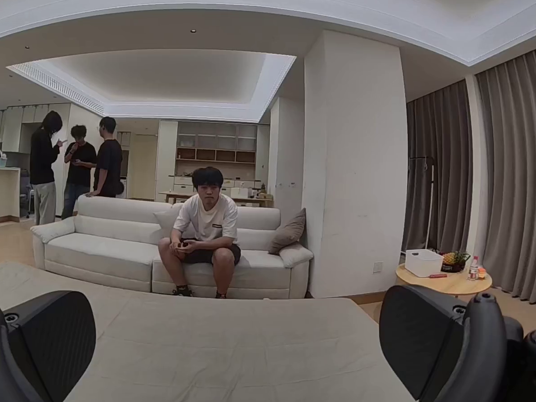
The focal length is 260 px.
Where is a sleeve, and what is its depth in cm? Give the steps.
Pixel: (229, 223)
Opposite edges: (229, 237), (230, 200)
Size in the image = √((230 − 229)² + (237 − 200)²) = 37 px
Physical size ≈ 27.7 cm
Distance from the camera = focal length × physical size ÷ size in the image = 260 × 27.7 ÷ 37 = 194.6 cm
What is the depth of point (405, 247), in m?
3.235
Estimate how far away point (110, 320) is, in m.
0.819
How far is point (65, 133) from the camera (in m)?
4.562
